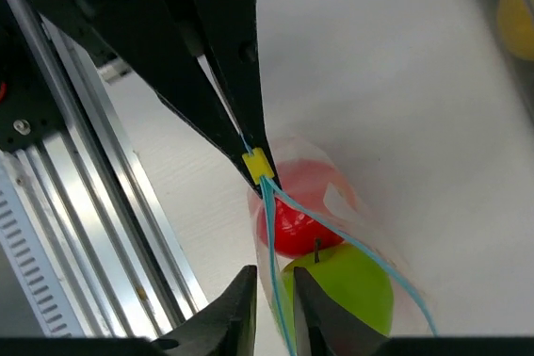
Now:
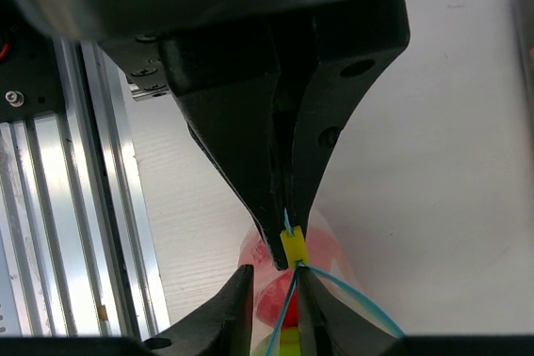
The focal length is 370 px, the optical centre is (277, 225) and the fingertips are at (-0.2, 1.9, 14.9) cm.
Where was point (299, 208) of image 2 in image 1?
[252, 129]
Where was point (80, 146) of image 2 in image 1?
[86, 154]
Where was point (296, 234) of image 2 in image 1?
[256, 154]
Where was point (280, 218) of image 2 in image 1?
[238, 142]
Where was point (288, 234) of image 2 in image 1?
[249, 154]
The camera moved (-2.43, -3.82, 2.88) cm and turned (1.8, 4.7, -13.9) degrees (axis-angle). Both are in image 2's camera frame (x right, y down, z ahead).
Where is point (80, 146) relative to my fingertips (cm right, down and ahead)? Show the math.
Same point in image 1: (86, 154)
Lens distortion: small
Corrected for the turn = (86, 154) rotated by (-1.8, -4.7, 13.9) degrees = (70, 114)
Disparity in y = 114 − 146 = -32 px
Pixels from centre = 114 − 225 = -111 px
Depth = (focal length × move down − pixels from centre × move ahead) / disparity = (370 × (-3.82) − (-111) × 2.88) / (-32) = (-1413.4 − (-319.68)) / (-32) = -1093.72 / (-32) = 34.2 cm
Right of the camera ≈ -18.5 cm
Down from the camera ≈ -7.4 cm
Offset = (right, down, depth) − fingertips = (-18.5, -7.4, 34.2) − (-0.2, 1.9, 14.9) = (-18.3, -9.3, 19.3) cm
Is that point where the fingertips would close? no
